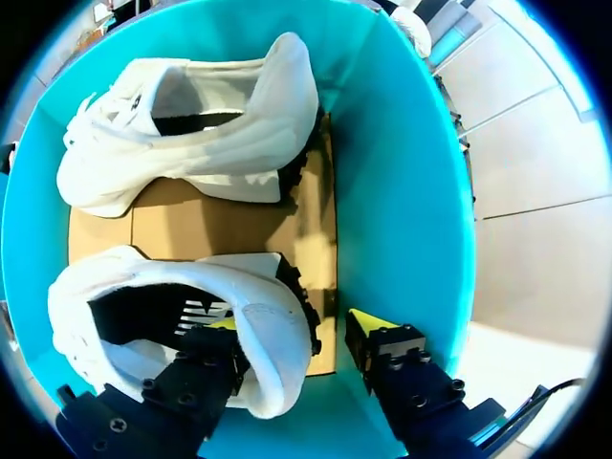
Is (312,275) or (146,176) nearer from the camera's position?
(146,176)

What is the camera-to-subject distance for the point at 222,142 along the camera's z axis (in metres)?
0.091

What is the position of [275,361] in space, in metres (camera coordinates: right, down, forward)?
(-0.010, 0.044, 0.060)

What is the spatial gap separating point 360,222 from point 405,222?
53 millimetres

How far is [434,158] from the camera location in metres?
0.066

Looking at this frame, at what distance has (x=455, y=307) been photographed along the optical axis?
5.6cm

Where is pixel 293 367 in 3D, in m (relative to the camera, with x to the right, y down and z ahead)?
(-0.004, 0.051, 0.064)

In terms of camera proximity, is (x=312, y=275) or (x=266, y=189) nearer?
(x=266, y=189)

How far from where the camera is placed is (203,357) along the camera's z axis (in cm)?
6.4

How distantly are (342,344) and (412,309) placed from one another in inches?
4.24

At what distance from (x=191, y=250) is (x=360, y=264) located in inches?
5.69

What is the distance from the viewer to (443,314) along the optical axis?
0.201ft

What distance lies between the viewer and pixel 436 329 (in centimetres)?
6.3

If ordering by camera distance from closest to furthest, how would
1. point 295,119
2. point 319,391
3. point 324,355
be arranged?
1. point 295,119
2. point 319,391
3. point 324,355

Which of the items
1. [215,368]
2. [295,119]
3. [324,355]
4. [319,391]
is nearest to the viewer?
[215,368]

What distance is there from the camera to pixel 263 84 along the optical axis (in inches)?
2.67

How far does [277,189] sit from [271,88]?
0.303 feet

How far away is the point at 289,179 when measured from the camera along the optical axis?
0.524 feet

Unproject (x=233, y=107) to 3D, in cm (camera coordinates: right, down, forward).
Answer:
(-5.7, -10.3, 13.5)

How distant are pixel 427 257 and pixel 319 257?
0.382 ft

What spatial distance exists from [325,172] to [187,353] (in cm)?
18.1

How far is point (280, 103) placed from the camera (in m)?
0.079

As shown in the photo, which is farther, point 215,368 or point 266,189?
point 266,189
